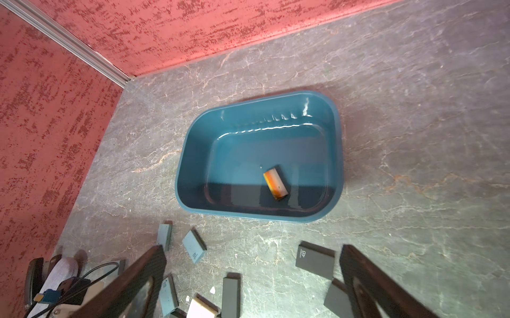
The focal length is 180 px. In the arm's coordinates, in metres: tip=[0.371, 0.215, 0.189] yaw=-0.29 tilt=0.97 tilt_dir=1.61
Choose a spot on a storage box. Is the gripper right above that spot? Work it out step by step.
Storage box: pixel (191, 154)
Spot straight below the gripper: (306, 250)
Offset right in the picture ≈ -0.175 m
Offset up in the picture ≈ 0.139 m
Picture right, in the arm's axes = (cos(yaw), sin(yaw)) = (cos(-0.29), sin(-0.29)) = (0.958, -0.286)
Picture up, in the arm's axes = (-sin(yaw), cos(yaw)) = (0.286, 0.958)
Move = offset right × picture right + offset up × picture up = -0.175 × (0.958, -0.286) + 0.139 × (0.286, 0.958) = (-0.128, 0.183) m
Goal = tip + move = (0.371, 0.215) + (-0.128, 0.183) = (0.243, 0.398) m
Length of the move = √((-0.128)² + 0.183²) = 0.223 m
Lined up (within 0.02 m)? 0.223 ≥ 0.02, so no
